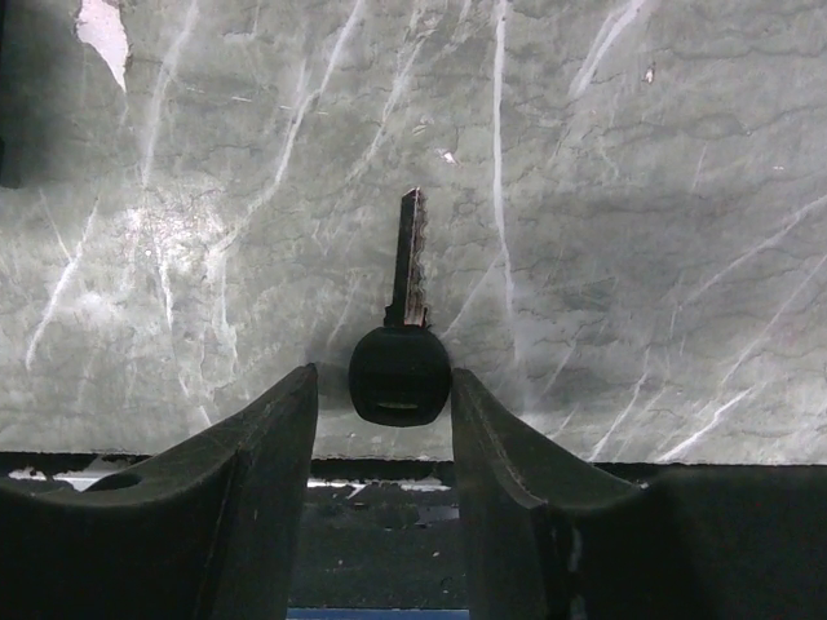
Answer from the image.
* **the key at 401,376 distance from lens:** 147 millimetres
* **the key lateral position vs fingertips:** right 5 millimetres
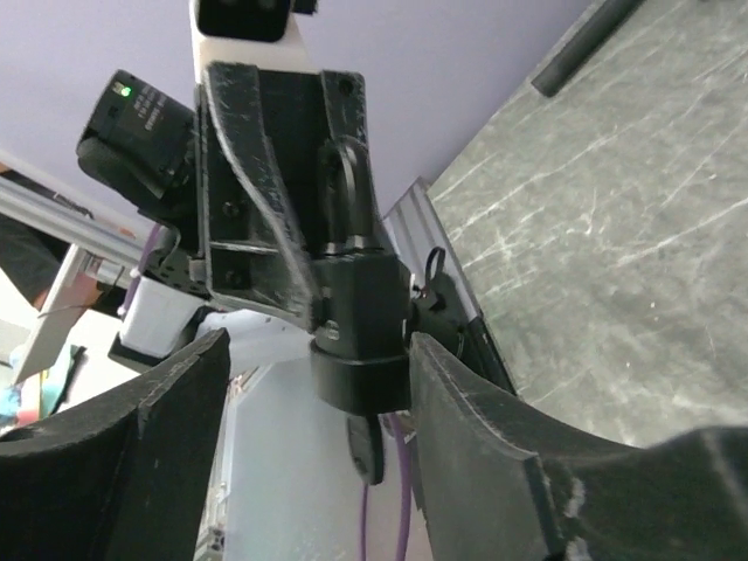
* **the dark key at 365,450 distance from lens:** 173 millimetres
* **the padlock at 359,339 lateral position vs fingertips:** right 12 millimetres
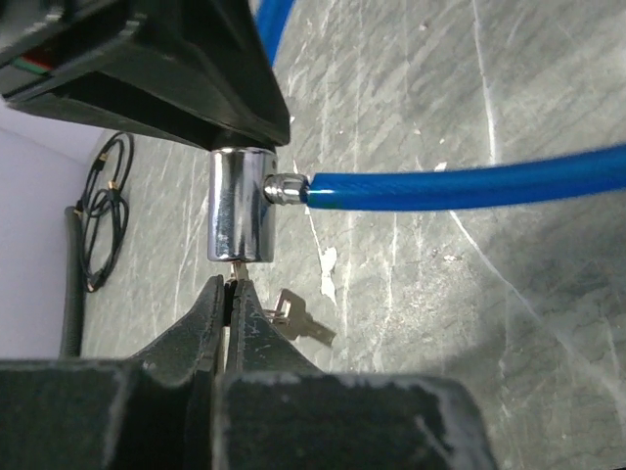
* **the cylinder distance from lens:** 142 millimetres
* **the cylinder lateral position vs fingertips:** right 2 millimetres
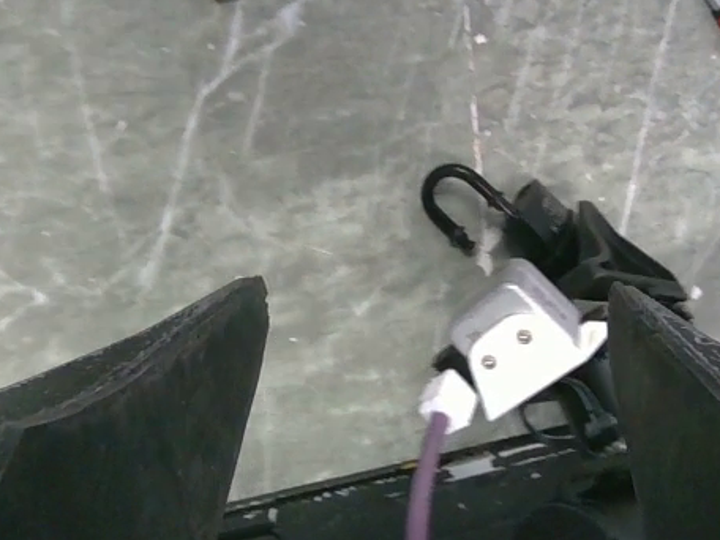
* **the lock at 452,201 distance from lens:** 424 millimetres
